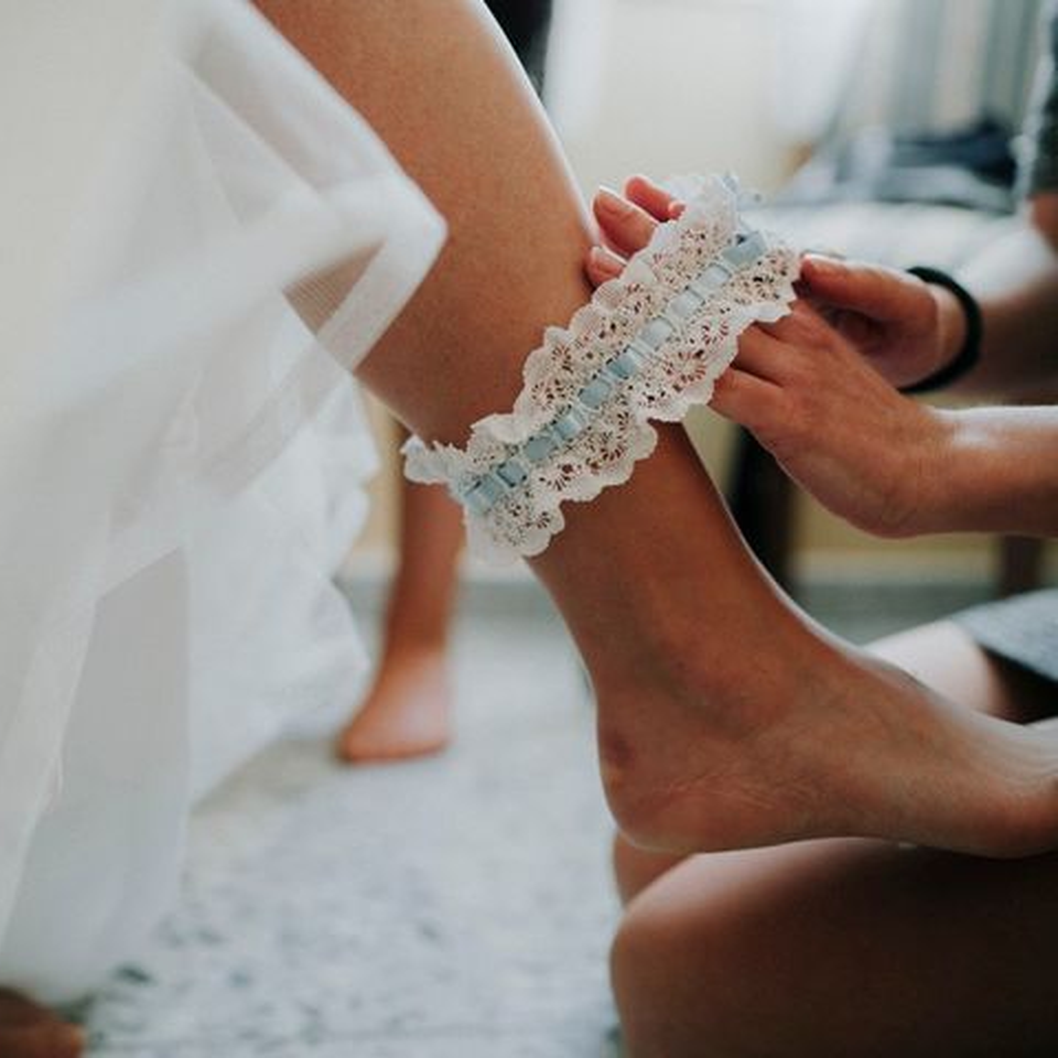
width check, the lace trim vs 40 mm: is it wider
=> yes
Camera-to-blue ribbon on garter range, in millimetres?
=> Along the camera's viewing axis, the blue ribbon on garter is 700 mm out.
